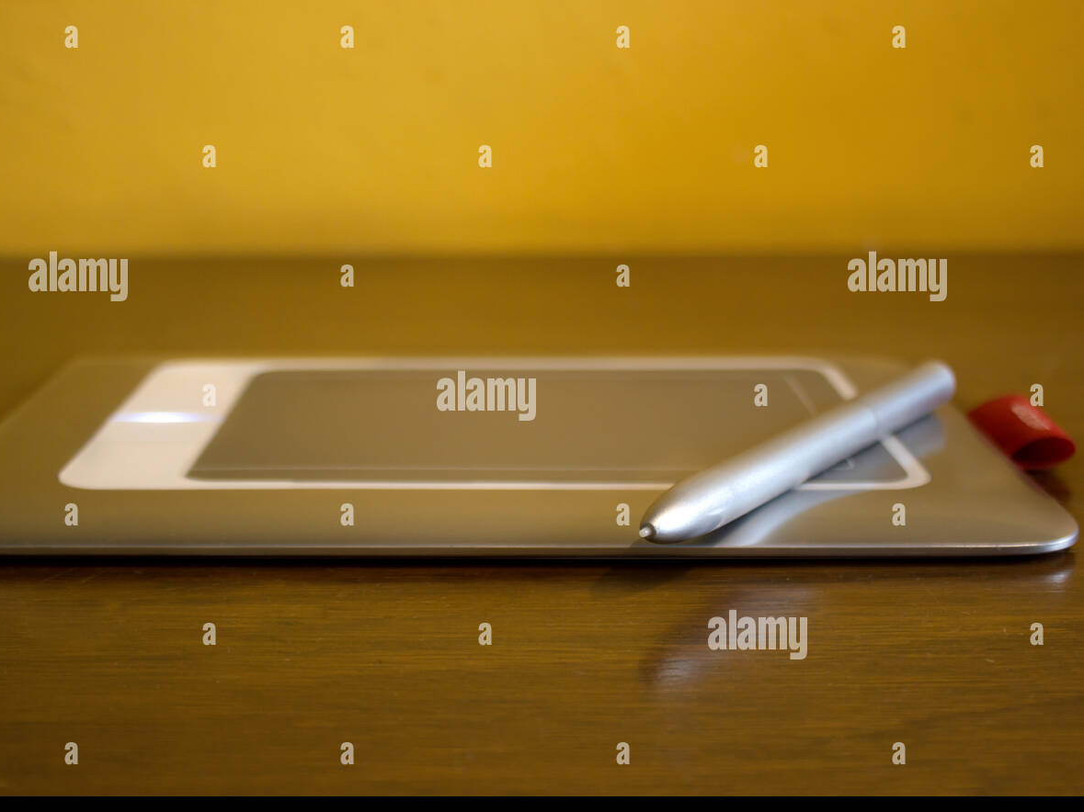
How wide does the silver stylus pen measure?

1.2 cm.

